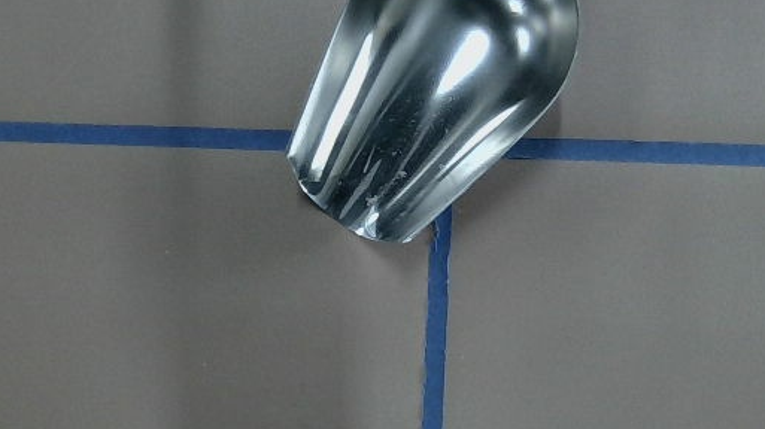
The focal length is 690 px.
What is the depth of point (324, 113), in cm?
30.6
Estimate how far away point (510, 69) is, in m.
0.30
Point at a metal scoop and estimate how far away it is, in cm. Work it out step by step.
Pixel: (439, 81)
Edge pixels: (347, 4), (556, 100)
Apparent size = √((556 − 347)² + (100 − 4)²) = 230 px
Actual size ≈ 9.7 cm
Depth = focal length × actual size / apparent size = 690 × 9.7 / 230 = 29.1 cm
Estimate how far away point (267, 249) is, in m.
0.33
